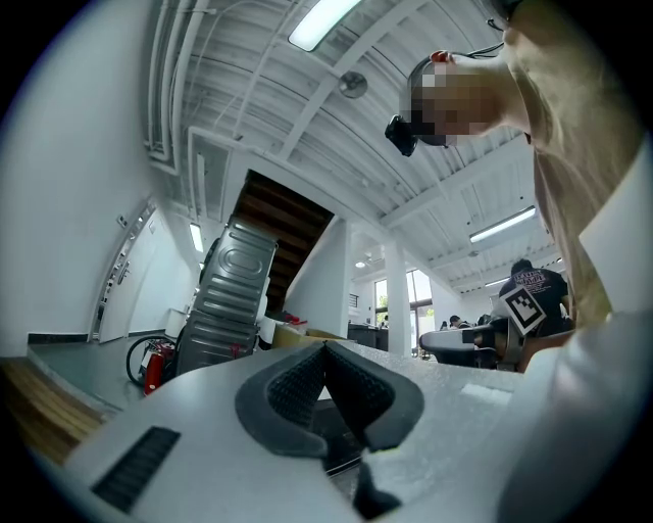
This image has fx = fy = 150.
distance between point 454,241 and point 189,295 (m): 7.2
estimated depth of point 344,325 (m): 1.5
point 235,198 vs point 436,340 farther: point 235,198
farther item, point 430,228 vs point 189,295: point 189,295
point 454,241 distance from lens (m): 2.6
